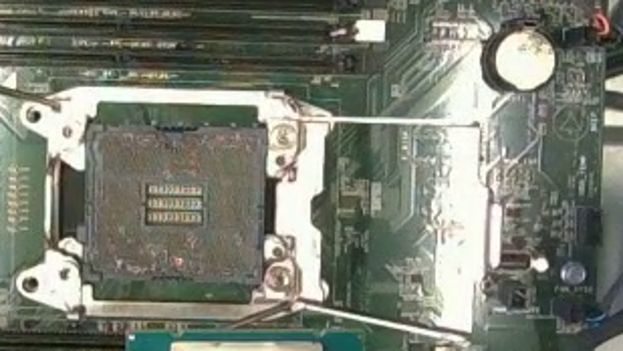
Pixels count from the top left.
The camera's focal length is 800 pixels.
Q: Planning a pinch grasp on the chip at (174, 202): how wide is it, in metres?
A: 0.059 metres.
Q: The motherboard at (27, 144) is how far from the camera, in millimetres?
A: 266 millimetres.
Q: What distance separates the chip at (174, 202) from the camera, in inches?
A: 10.4 inches.
